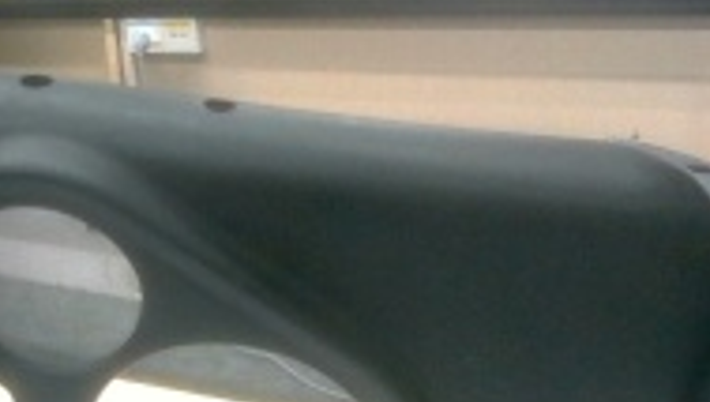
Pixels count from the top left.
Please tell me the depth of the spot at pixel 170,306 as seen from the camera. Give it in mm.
78 mm
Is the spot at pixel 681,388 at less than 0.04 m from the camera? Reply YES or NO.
NO
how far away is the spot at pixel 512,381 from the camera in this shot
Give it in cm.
8.6 cm
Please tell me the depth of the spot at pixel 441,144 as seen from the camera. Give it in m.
0.080 m
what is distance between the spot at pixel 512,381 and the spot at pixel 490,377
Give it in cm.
0.2 cm
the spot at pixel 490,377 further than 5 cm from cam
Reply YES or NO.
YES
